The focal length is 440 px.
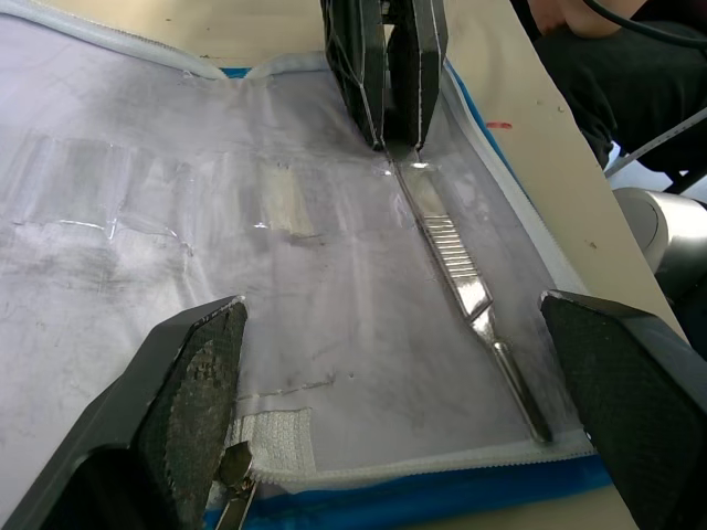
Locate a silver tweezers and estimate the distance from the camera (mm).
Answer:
(464, 276), 111 mm

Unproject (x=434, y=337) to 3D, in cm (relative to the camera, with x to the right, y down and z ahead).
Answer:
(1.9, 1.7, 10.0)

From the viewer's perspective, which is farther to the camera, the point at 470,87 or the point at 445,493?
the point at 470,87

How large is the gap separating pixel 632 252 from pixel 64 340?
0.494 feet

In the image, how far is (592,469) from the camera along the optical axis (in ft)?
0.276

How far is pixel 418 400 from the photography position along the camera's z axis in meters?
0.091

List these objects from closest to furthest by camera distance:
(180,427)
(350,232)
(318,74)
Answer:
(180,427) → (350,232) → (318,74)

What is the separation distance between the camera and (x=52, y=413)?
82mm

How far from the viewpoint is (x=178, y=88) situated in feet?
0.502

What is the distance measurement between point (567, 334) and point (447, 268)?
0.034 meters

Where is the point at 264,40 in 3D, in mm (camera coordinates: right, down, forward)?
(-40, -99, 191)

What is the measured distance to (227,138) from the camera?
138 mm

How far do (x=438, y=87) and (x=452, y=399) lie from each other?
94mm

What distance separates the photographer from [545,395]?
0.093m

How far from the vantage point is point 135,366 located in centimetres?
6.6

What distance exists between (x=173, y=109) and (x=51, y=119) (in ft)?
0.120

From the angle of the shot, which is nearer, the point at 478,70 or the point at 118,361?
the point at 118,361

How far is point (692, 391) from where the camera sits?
0.191 feet
